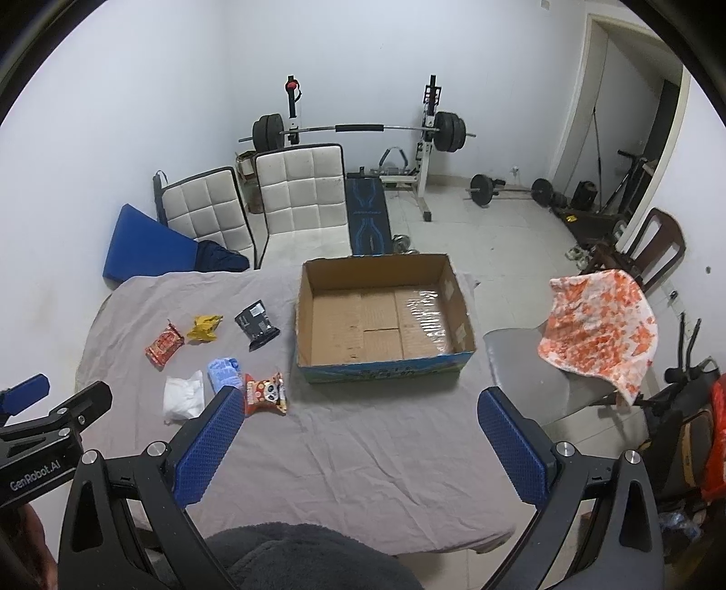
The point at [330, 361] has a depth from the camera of 59.6 centimeters.
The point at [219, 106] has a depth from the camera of 135.2 centimeters.
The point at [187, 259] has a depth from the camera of 105.2 centimeters.
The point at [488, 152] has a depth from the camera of 210.0 centimeters.
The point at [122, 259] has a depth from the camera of 73.0 centimeters.
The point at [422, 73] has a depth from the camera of 150.4 centimeters.
